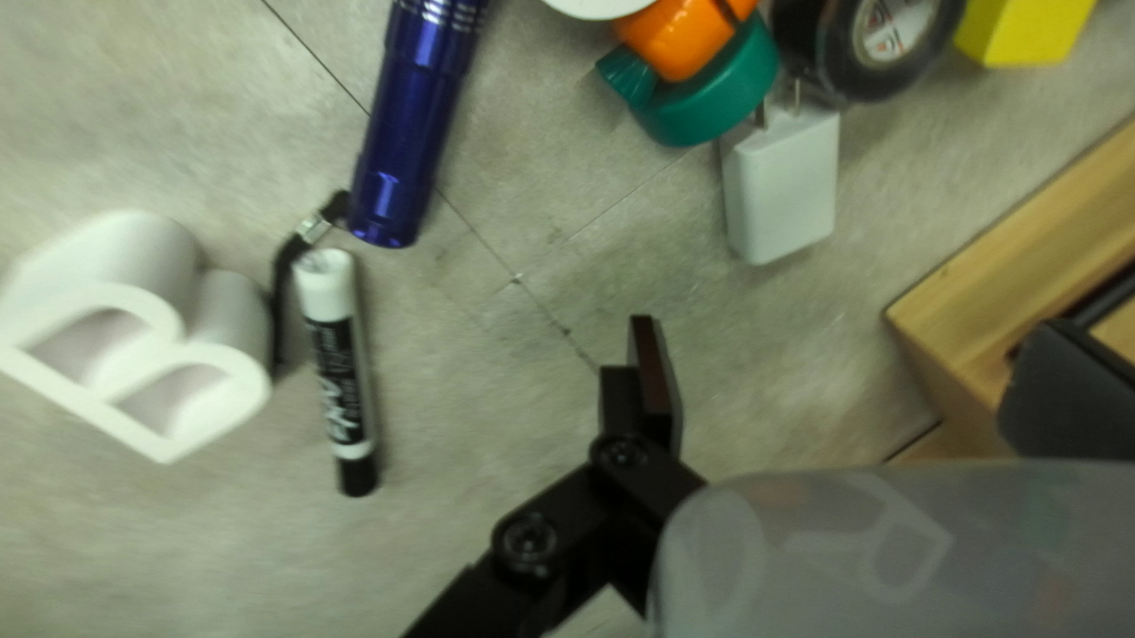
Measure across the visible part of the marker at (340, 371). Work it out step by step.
Real span ≈ 1.7 cm
Edges: (318, 375), (367, 368)
Span in pixels = √((367 − 318)² + (375 − 368)²) = 49 px
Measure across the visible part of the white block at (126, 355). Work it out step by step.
Real span ≈ 6.1 cm
Edges: (88, 420), (195, 239)
Span in pixels = √((195 − 88)² + (420 − 239)²) = 210 px
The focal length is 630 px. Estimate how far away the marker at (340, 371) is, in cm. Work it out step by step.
Depth = focal length × real span ÷ span in pixels = 630 × 1.7 ÷ 49 = 21.9 cm
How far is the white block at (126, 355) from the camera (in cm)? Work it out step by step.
Depth = focal length × real span ÷ span in pixels = 630 × 6.1 ÷ 210 = 18.3 cm
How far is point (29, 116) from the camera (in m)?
0.17
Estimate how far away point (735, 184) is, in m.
0.24
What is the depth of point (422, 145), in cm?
18.6
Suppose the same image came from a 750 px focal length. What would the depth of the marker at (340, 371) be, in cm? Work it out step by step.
Depth = focal length × real span ÷ span in pixels = 750 × 1.7 ÷ 49 = 26.0 cm
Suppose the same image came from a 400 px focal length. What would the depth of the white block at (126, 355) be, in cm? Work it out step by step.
Depth = focal length × real span ÷ span in pixels = 400 × 6.1 ÷ 210 = 11.6 cm
